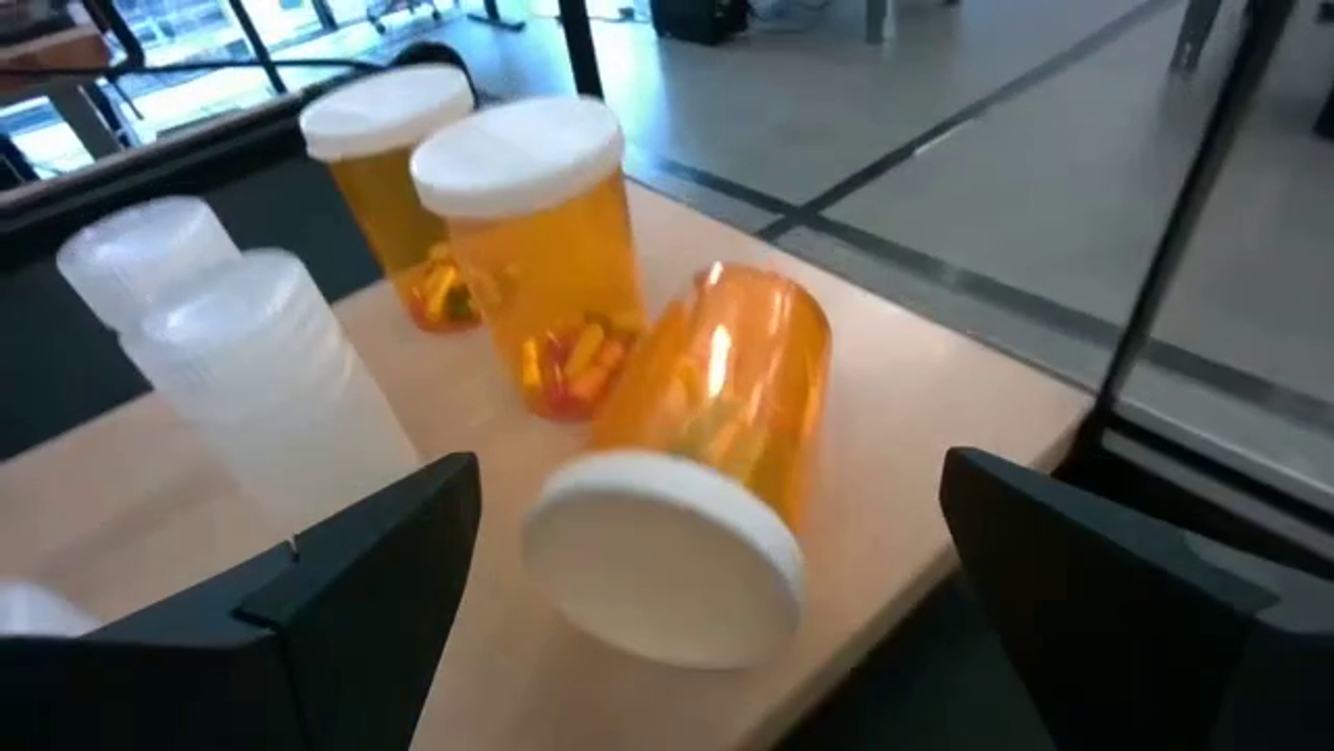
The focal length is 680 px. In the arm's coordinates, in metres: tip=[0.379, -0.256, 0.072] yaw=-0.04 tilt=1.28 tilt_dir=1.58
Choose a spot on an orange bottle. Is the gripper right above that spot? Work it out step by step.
Orange bottle: at (659, 541)
Where the gripper would land: (726, 488)
Error right in the image ≈ -0.011 m
Error up in the image ≈ -0.011 m
Image right, in the arm's axes = (cos(yaw), sin(yaw)) = (cos(-0.04), sin(-0.04)) = (0.999, -0.040)
Image up, in the arm's axes = (-sin(yaw), cos(yaw)) = (0.040, 0.999)
Move = error right * image right + error up * image up = -0.011 * (0.999, -0.040) + (-0.011) * (0.040, 0.999) = (-0.011, -0.011) m
Target = tip + move = (0.379, -0.256) + (-0.011, -0.011) = (0.368, -0.267) m
Length of the move = sqrt((-0.011)^2 + (-0.011)^2) = 0.016 m
Lined up (within 0.02 m)? 0.016 < 0.02, so yes
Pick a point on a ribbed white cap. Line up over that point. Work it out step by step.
Ribbed white cap: at (159, 240)
Where the gripper would land: (726, 488)
Error right in the image ≈ -0.117 m
Error up in the image ≈ 0.059 m
Image right, in the arm's axes = (cos(yaw), sin(yaw)) = (cos(-0.04), sin(-0.04)) = (0.999, -0.040)
Image up, in the arm's axes = (-sin(yaw), cos(yaw)) = (0.040, 0.999)
Move = error right * image right + error up * image up = -0.117 * (0.999, -0.040) + 0.059 * (0.040, 0.999) = (-0.115, 0.064) m
Target = tip + move = (0.379, -0.256) + (-0.115, 0.064) = (0.264, -0.192) m
Length of the move = sqrt((-0.115)^2 + 0.064^2) = 0.132 m
Lined up before the move (within 0.02 m)? 0.132 >= 0.02, so no
